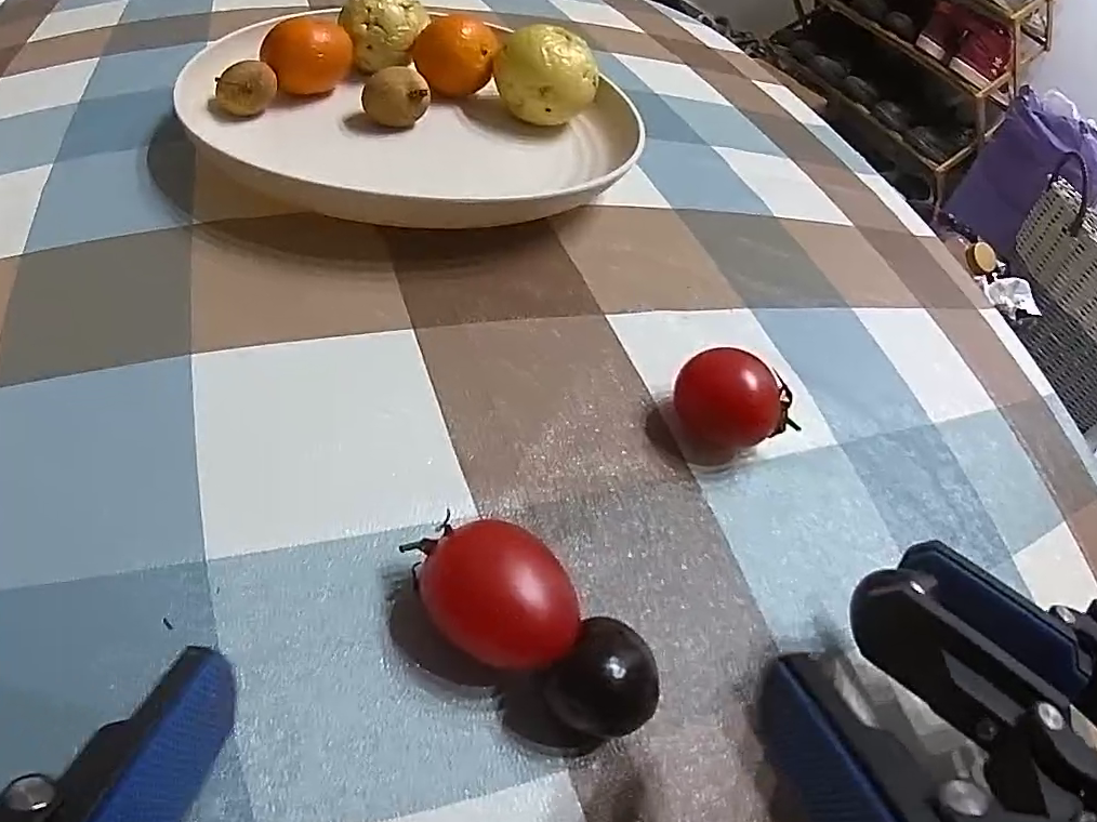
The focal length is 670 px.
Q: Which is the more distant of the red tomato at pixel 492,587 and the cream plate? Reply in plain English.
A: Farther: the cream plate
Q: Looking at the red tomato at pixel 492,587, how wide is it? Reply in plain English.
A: Approximately 27 mm.
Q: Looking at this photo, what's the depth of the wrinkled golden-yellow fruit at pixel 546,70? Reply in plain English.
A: Maybe 246 mm.
